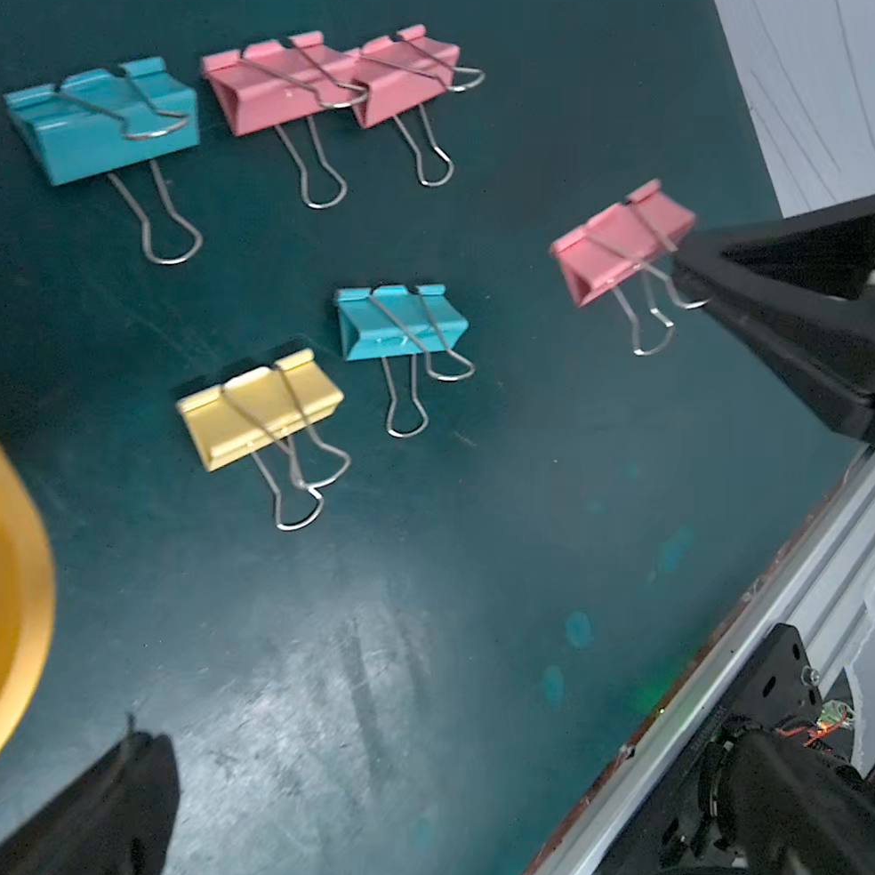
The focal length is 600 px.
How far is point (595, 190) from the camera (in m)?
0.316
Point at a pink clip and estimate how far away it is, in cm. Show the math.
Position in the image: (273, 81)
Edges: (217, 97), (355, 63)
Size in the image = √((355 − 217)² + (97 − 63)²) = 142 px
Actual size ≈ 5.4 cm
Distance from the camera = focal length × actual size / size in the image = 600 × 5.4 / 142 = 22.8 cm
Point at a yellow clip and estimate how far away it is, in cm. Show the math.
Position in the image: (220, 429)
Edges: (192, 437), (326, 375)
Size in the image = √((326 − 192)² + (437 − 375)²) = 148 px
Actual size ≈ 5.1 cm
Distance from the camera = focal length × actual size / size in the image = 600 × 5.1 / 148 = 20.7 cm
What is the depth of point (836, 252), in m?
0.189
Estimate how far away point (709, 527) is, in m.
0.355
